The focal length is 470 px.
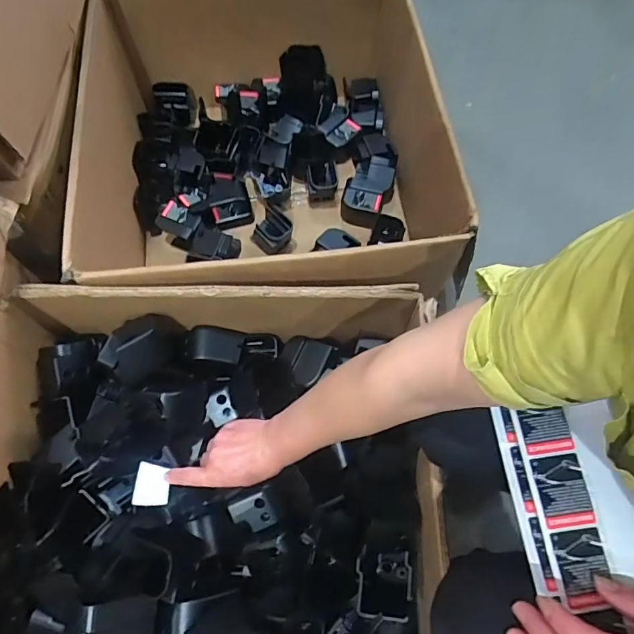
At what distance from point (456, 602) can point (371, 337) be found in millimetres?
371

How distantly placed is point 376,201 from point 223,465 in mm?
599

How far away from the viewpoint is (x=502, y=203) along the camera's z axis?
4.464ft

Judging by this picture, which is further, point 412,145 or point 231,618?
point 412,145

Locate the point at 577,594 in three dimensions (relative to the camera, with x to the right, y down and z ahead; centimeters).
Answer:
(18.2, 19.3, 33.1)

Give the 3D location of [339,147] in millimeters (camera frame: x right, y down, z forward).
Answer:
(46, -344, 963)

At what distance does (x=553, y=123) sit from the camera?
1.254 m

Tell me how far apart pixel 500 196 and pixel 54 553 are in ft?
4.276

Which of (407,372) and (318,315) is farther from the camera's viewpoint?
(318,315)

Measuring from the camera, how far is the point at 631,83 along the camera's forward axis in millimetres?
1261

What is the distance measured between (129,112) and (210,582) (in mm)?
847

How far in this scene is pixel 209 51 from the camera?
42.02 inches

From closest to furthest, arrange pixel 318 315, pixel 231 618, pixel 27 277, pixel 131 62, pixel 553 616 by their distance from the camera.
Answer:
pixel 553 616 < pixel 231 618 < pixel 318 315 < pixel 27 277 < pixel 131 62

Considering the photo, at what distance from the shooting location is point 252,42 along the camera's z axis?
1.048m

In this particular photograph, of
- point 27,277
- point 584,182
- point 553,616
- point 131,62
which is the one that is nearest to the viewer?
point 553,616

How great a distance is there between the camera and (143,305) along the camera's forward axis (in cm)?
60.8

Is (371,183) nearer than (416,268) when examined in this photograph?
No

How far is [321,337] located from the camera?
0.713 m

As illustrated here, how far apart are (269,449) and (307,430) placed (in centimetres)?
5.9

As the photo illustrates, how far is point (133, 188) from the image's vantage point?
931mm

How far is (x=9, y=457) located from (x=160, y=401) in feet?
0.684

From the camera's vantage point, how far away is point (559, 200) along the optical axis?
139.8 centimetres

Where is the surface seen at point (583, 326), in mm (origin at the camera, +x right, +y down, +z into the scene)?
(138, 5, 246)
